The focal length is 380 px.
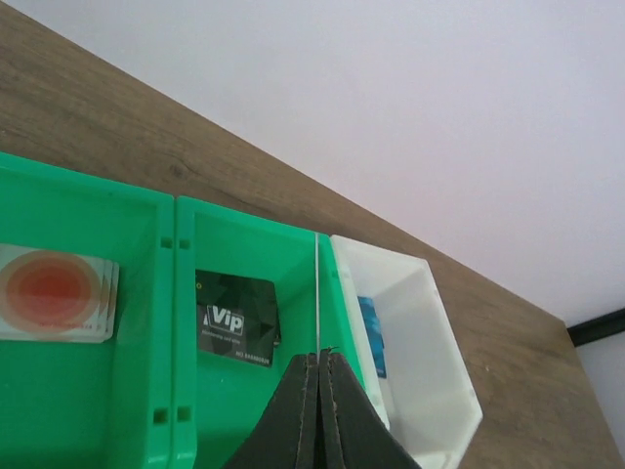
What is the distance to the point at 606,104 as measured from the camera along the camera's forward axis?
1.256ft

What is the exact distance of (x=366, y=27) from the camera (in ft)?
1.112

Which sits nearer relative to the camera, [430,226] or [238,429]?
[238,429]

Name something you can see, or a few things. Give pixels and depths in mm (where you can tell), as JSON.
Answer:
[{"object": "thin pale card", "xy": [316, 293]}, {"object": "green bin", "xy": [220, 396], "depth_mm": 259}, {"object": "white bin", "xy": [438, 381], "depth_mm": 327}, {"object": "blue card", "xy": [372, 338]}, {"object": "red circle", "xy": [54, 291], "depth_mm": 230}]

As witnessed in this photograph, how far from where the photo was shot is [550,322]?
26.62 inches

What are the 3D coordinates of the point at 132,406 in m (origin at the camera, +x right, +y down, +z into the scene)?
(-0.089, 0.082, 0.183)

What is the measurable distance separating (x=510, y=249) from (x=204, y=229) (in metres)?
0.480

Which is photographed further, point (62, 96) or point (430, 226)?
point (430, 226)

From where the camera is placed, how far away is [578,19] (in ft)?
1.064

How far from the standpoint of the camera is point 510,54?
0.350 metres

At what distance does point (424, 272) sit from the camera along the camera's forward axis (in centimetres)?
36.2

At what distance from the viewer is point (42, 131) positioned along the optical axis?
11.36 inches

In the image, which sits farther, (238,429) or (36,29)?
(36,29)

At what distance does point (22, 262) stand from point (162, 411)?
0.138m

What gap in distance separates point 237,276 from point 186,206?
88 millimetres

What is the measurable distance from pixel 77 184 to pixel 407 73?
30.3cm

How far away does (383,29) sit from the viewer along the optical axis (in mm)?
340

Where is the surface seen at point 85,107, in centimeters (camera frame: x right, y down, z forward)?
(-19.7, -11.1, 32.3)
